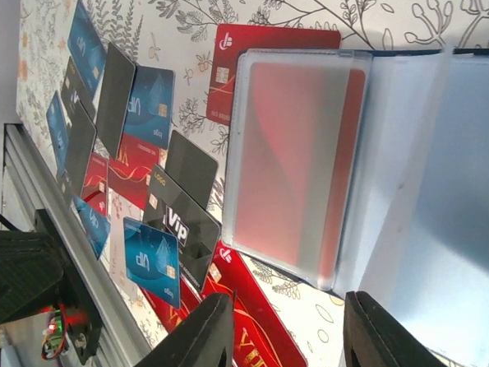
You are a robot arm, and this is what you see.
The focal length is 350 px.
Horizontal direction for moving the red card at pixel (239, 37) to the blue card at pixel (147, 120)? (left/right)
left

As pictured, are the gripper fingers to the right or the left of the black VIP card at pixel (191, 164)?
right

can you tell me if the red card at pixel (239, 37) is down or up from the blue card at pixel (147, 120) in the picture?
up

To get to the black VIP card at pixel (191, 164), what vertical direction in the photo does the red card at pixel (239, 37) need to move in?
down

